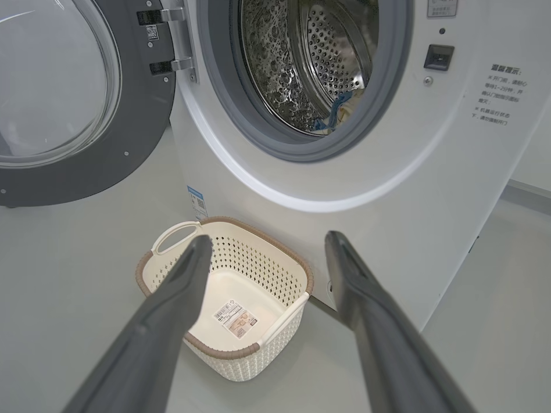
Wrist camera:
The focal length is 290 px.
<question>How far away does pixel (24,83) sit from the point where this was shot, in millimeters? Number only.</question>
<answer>373</answer>
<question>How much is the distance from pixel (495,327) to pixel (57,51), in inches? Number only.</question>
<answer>34.5</answer>
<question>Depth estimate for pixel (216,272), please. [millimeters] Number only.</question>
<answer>667</answer>
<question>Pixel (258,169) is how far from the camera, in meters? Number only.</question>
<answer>0.529</answer>
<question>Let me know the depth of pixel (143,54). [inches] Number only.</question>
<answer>17.5</answer>
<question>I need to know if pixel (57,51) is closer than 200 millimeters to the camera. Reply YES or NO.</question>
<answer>NO</answer>
